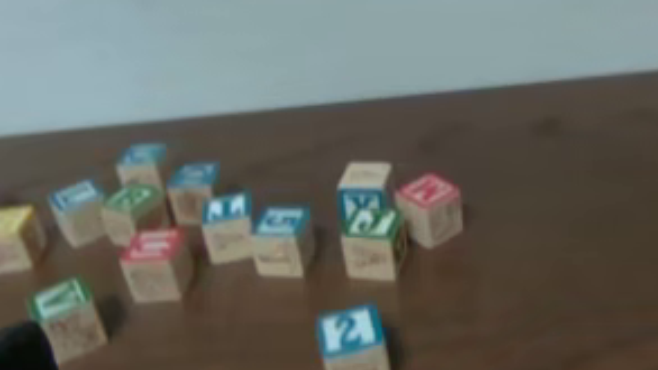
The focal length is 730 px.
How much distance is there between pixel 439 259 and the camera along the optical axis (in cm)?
43.7

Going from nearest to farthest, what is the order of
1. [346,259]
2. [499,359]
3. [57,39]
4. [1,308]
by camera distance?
[499,359] < [346,259] < [1,308] < [57,39]

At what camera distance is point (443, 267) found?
431 mm

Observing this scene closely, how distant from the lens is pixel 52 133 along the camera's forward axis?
682 millimetres

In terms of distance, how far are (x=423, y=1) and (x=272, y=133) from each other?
167mm

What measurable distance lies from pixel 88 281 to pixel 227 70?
0.773 feet

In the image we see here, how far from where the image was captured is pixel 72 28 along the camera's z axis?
63.5 centimetres

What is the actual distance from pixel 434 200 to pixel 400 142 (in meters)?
0.14

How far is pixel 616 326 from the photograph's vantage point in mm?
366

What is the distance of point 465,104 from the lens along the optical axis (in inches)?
23.87

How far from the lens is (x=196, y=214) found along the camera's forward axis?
50.9 centimetres

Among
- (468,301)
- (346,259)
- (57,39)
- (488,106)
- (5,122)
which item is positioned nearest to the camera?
(468,301)

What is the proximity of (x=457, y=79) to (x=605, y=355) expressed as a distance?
32.9cm

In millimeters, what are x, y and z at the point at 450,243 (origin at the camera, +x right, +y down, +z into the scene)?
(76, 35, 448)

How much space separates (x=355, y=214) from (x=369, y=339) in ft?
0.35

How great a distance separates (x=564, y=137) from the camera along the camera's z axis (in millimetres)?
534

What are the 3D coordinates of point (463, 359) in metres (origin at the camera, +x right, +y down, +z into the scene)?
(0.068, 0.087, 0.367)

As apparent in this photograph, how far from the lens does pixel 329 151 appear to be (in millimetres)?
575

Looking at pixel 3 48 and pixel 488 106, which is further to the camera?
pixel 3 48

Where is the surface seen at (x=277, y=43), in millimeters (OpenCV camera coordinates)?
(-43, -122, 625)

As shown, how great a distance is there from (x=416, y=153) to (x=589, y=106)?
0.15 metres

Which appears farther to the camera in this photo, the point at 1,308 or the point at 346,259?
the point at 1,308

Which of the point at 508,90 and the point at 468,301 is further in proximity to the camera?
the point at 508,90
